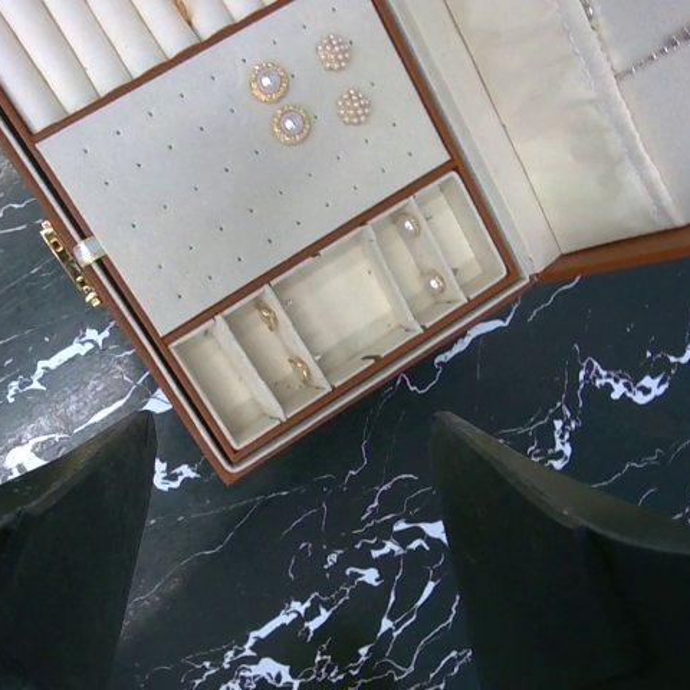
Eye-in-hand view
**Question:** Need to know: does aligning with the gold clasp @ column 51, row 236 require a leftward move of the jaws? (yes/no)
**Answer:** yes

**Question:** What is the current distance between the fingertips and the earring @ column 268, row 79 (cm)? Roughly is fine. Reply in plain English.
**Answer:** From the fingertips, the distance to the earring @ column 268, row 79 comes to 15 cm.

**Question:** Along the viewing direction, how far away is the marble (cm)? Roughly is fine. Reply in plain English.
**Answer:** The camera depth at the marble is 32 cm.

